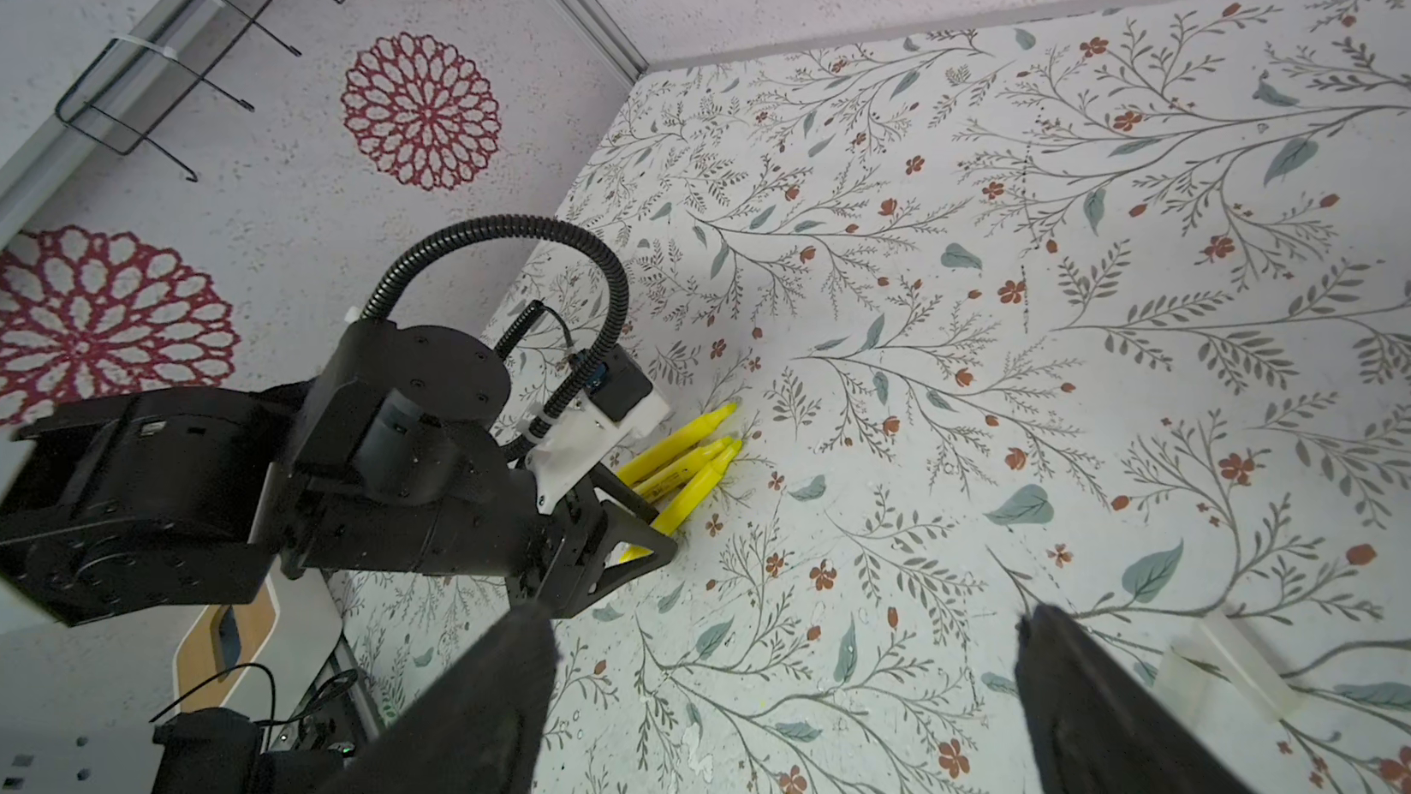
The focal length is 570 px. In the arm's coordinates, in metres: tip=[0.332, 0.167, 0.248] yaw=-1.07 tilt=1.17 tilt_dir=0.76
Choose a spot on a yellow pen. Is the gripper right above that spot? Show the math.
Yellow pen: pixel (699, 429)
Where the gripper would land: (1061, 724)
Offset right in the image ≈ -0.213 m
Offset up in the image ≈ 0.180 m
Image right, in the arm's axes = (cos(yaw), sin(yaw)) = (cos(-1.07), sin(-1.07)) = (0.480, -0.877)
Image up, in the arm's axes = (-sin(yaw), cos(yaw)) = (0.877, 0.480)
Move = offset right × image right + offset up × image up = -0.213 × (0.480, -0.877) + 0.180 × (0.877, 0.480) = (0.056, 0.273) m
Goal = tip + move = (0.332, 0.167) + (0.056, 0.273) = (0.388, 0.440) m
Distance to move = √(0.056² + 0.273²) = 0.279 m
Lined up (within 0.02 m)? 0.279 ≥ 0.02, so no
